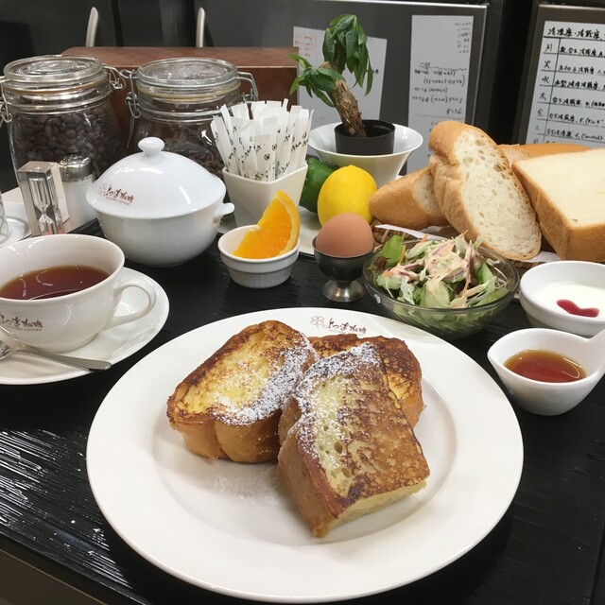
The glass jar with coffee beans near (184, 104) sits 89.8 cm from the camera.
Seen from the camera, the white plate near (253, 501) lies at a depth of 61.0 cm.
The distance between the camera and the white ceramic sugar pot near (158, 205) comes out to 81.2 cm.
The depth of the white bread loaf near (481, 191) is 88.5 cm.
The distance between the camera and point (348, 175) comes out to 88.9 cm.
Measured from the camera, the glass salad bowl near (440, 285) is 76.2 cm away.
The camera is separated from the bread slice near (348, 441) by 59.7 cm.
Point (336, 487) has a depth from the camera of 58.0 cm.
